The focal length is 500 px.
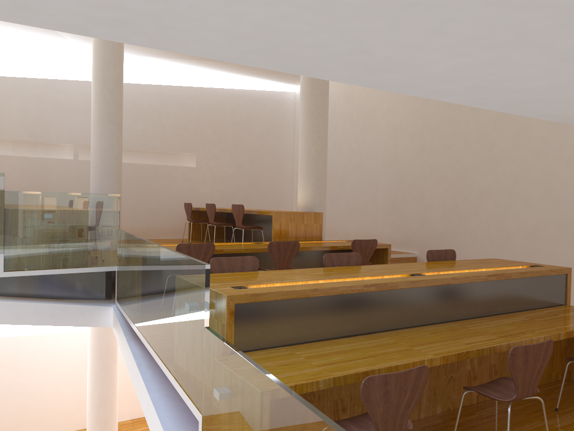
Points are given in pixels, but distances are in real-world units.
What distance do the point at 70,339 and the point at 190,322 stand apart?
680 cm

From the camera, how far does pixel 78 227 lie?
511 cm

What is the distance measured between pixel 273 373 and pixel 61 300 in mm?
3703

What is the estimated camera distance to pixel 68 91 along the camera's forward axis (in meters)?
8.41

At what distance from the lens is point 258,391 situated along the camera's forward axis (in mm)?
1894

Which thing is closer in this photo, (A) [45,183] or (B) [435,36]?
(B) [435,36]

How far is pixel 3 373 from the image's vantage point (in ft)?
26.4

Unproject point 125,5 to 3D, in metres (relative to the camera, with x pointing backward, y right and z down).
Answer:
(-0.39, -0.13, -0.16)

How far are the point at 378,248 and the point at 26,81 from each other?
6252 mm

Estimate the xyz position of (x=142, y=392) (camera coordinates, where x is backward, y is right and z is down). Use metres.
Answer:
(-3.70, -1.07, 1.32)

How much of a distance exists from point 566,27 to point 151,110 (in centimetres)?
931

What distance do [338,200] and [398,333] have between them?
6.35m

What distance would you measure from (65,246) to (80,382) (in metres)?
4.65

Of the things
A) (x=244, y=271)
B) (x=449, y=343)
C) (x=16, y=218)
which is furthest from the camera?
(x=16, y=218)

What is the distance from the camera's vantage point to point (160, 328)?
344 cm

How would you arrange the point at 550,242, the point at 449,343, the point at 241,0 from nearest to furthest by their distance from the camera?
the point at 241,0, the point at 449,343, the point at 550,242

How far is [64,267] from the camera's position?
5045 mm

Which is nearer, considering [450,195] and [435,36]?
[435,36]

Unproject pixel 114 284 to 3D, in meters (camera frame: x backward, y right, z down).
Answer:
(-6.25, -2.17, 0.86)

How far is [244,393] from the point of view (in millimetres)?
2025

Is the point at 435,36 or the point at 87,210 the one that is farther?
the point at 87,210

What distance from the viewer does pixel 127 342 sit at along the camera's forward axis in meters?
4.38

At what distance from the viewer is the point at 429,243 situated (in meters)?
7.44
